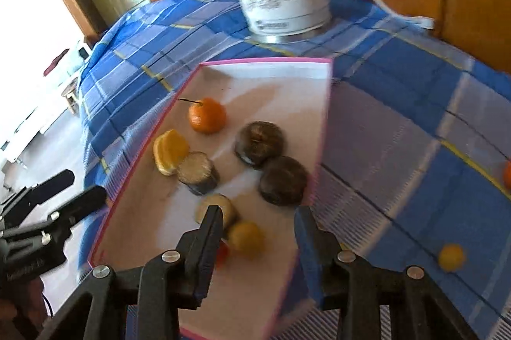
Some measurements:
### Would the small yellow fruit at 246,238 make it through a 0.043 m-wide passage?
[1] Yes
[2] No
1

### Which one is farther, camera-wise: the tray at 283,91 or the small yellow fruit at 246,238?
[1] the tray
[2] the small yellow fruit
1

### Estimate the distance that separates the small yellow fruit at 246,238 and the blue checked cloth at 425,126.
[1] 0.32 m
[2] 0.14 m
[3] 0.09 m
[4] 0.21 m
4

### please estimate depth for the blue checked cloth at 425,126
[1] 0.21 m
[2] 0.11 m
1

